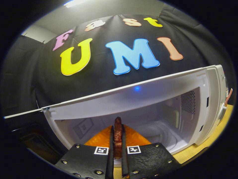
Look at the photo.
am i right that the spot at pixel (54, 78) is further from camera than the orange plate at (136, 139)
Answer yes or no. yes
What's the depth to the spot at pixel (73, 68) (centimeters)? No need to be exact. approx. 50 cm
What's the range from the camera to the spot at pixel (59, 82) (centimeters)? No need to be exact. approx. 50 cm
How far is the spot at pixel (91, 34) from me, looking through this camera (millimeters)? approx. 539 mm
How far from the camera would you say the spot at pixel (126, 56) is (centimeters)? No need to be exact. approx. 50 cm
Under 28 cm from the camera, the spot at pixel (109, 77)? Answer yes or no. no
